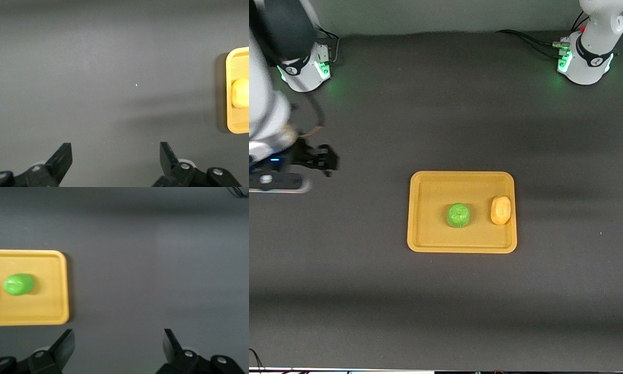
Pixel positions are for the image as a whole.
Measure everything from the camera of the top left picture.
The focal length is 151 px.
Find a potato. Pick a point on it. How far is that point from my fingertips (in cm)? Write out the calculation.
Where the fingertips would meet: pixel (115, 152), depth ≈ 16.4 cm
Potato: pixel (241, 92), depth ≈ 43.3 cm
Forward = object depth - fingertip depth = 43.3 - 16.4 = 26.9 cm
Right of the fingertips ≈ 34.6 cm
Down from the fingertips ≈ -6.9 cm
Total distance = √(forward² + right² + down²) = √(26.9² + 34.6² + (-6.9)²) = 44.4 cm
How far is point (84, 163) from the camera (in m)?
0.513
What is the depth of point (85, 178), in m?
0.522
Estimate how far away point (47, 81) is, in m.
0.470
